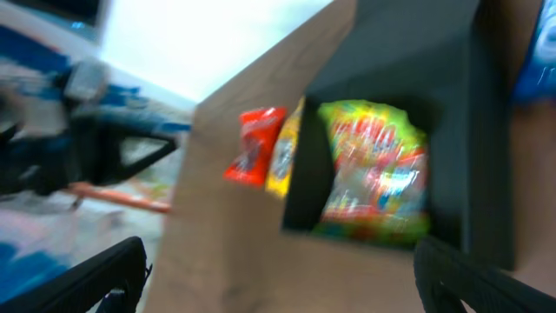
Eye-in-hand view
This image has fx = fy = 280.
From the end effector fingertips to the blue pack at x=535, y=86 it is 10 inches.
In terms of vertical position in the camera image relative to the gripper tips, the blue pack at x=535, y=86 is further up.
